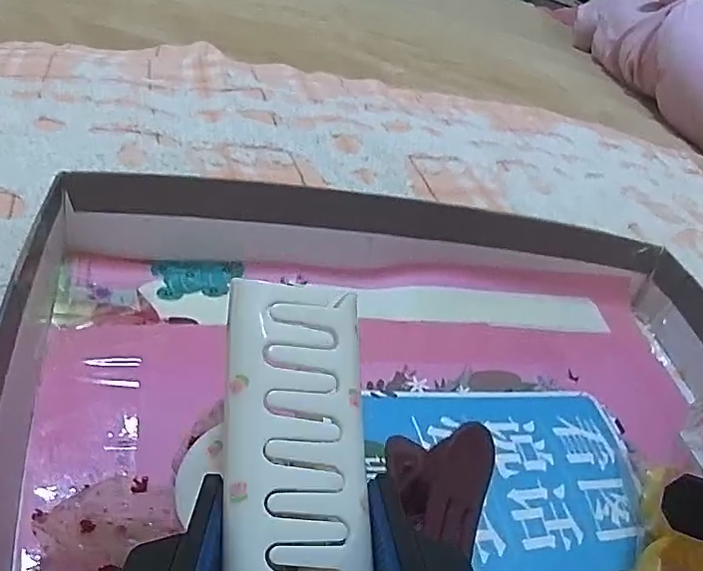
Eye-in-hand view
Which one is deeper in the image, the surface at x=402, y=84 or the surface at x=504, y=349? the surface at x=402, y=84
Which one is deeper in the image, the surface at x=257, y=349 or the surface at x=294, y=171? the surface at x=294, y=171
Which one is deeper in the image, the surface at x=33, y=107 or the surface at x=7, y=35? the surface at x=7, y=35
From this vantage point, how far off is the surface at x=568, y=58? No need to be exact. about 106cm
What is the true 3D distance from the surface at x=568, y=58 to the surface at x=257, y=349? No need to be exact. about 113cm
